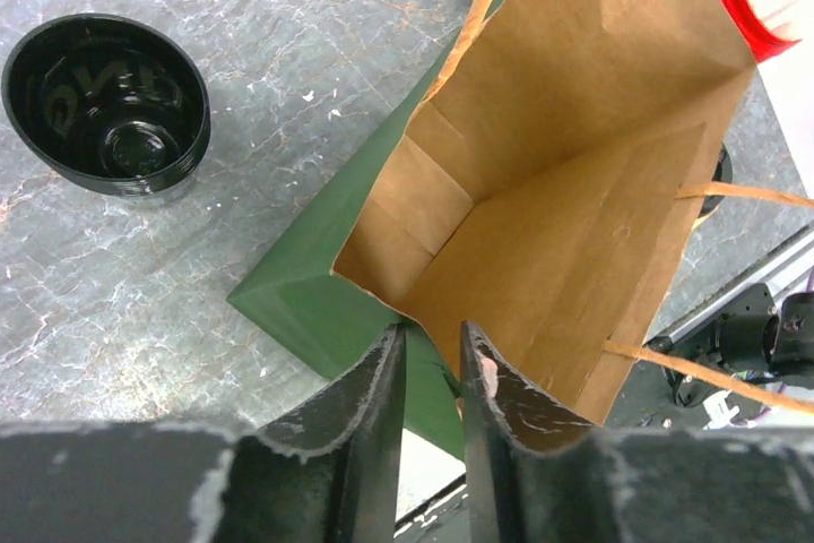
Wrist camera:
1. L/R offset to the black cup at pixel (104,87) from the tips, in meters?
0.200 meters left.
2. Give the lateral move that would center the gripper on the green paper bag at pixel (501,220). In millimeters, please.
51 millimeters right.
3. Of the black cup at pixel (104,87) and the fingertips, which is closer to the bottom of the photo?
The fingertips.
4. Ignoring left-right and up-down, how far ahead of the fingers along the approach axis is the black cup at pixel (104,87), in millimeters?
~196 millimeters.
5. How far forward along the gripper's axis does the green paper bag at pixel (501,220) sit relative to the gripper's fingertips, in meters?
~0.181 meters.
